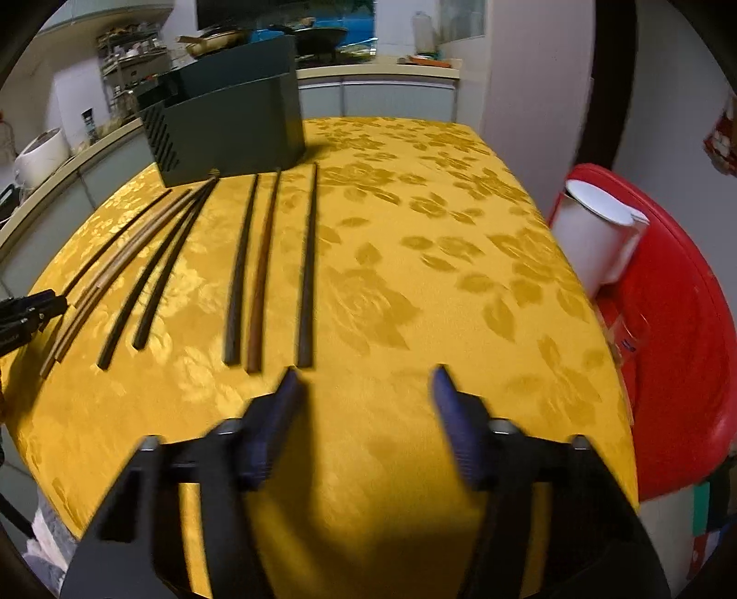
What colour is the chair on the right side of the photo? Red
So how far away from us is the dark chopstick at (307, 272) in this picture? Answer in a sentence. I'd estimate 174 mm.
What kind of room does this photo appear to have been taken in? It appears to be a kitchen, with counters and cookware in the background.
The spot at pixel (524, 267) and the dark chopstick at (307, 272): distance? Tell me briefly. Approximately 147 mm.
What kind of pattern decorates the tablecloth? Flowers and leaves
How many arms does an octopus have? Eight
